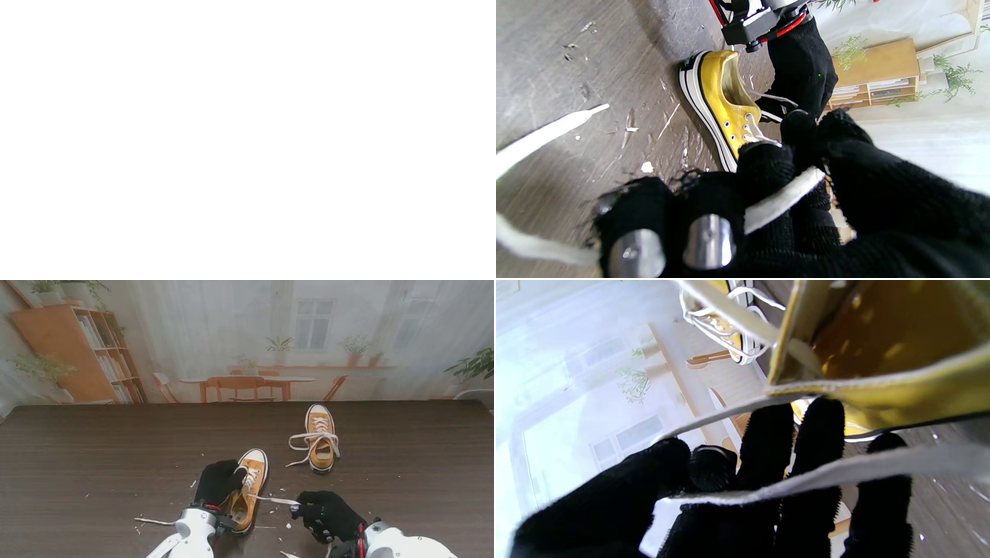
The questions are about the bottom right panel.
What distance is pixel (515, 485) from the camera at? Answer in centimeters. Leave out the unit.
41.7
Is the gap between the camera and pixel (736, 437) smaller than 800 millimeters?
Yes.
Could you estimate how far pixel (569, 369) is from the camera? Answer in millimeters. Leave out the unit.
486
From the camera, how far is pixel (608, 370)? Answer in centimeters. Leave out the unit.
48.1
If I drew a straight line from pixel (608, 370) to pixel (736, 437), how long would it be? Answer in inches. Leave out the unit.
12.5
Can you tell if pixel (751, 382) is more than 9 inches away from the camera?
Yes.
